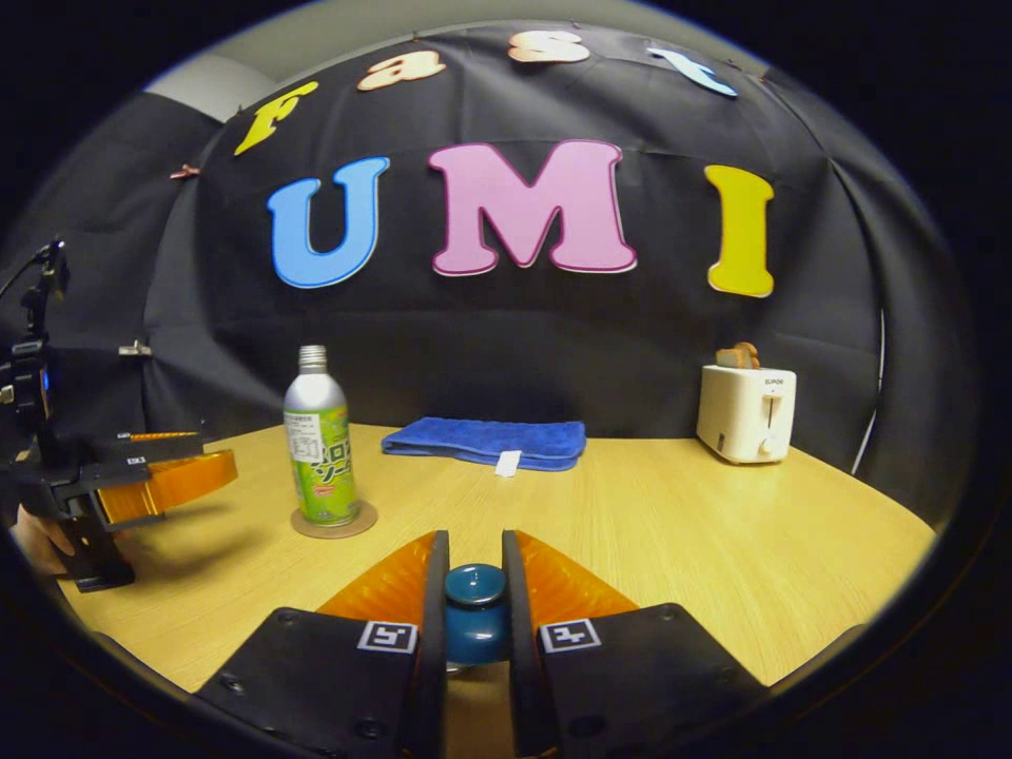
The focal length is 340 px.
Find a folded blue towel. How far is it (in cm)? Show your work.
Pixel: (487, 441)
Edges: (382, 441), (584, 447)
Apparent size = sqrt((584 - 382)^2 + (447 - 441)^2) = 202 px
Actual size ≈ 36.8 cm
Depth = focal length * actual size / apparent size = 340 * 36.8 / 202 = 61.9 cm
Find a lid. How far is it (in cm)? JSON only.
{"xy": [474, 596], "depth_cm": 9.0}
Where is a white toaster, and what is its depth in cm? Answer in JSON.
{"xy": [746, 411], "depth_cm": 38.9}
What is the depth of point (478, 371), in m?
0.672
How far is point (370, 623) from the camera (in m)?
0.063
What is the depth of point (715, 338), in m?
0.533
